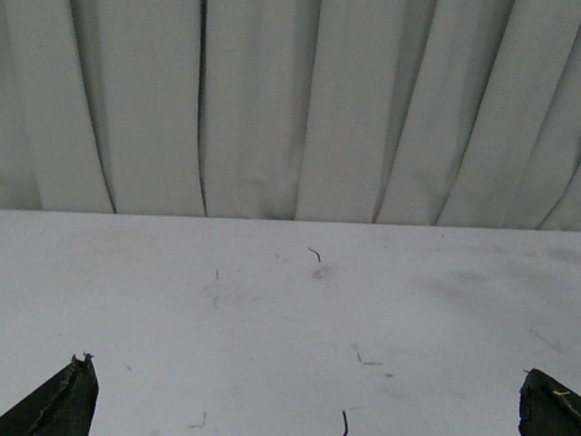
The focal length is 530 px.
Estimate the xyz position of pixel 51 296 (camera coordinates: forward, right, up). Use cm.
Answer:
(52.6, -25.0, -8.1)

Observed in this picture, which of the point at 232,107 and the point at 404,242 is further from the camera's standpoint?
the point at 404,242

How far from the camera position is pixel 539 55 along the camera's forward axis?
23.05 inches

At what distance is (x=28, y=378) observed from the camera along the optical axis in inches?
16.60

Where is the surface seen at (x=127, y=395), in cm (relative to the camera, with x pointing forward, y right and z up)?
(41.4, -13.4, -14.7)

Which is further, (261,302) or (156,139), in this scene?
(156,139)

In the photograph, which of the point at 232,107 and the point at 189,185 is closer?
the point at 232,107

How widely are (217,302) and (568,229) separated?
50.6 cm

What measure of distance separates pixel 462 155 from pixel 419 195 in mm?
72

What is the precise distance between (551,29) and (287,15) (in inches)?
10.77

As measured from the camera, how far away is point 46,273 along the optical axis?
0.56m

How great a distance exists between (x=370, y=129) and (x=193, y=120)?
0.21m

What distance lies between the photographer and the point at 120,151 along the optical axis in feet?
2.07

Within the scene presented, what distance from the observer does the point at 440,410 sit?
433mm

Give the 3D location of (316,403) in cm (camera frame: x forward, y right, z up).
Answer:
(42.6, 2.1, -15.4)

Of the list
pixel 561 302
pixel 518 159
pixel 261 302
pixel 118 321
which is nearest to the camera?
pixel 118 321

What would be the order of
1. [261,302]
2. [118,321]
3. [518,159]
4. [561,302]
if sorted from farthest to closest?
[518,159] → [561,302] → [261,302] → [118,321]

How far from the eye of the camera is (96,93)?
59.7 cm

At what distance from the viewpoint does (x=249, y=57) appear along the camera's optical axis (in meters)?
0.58

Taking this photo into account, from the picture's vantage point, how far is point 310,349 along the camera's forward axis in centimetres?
48.7

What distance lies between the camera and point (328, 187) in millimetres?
680

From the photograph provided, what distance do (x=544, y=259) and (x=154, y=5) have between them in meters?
0.55

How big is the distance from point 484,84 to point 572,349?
1.000 feet
